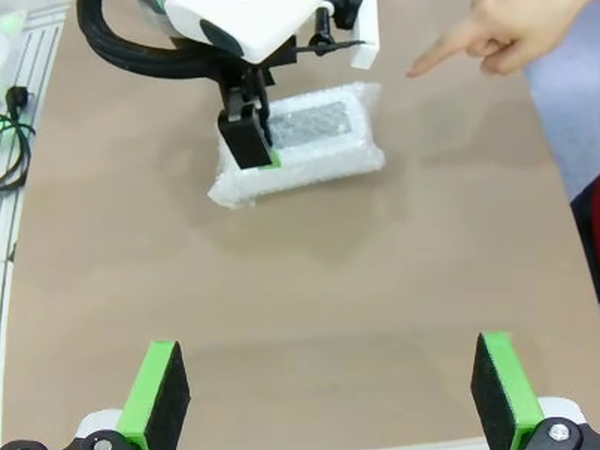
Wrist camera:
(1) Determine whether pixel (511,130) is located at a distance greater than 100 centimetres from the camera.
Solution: no
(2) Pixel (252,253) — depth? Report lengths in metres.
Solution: 0.525 metres
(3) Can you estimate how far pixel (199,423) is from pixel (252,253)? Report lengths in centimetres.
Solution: 17.0 centimetres
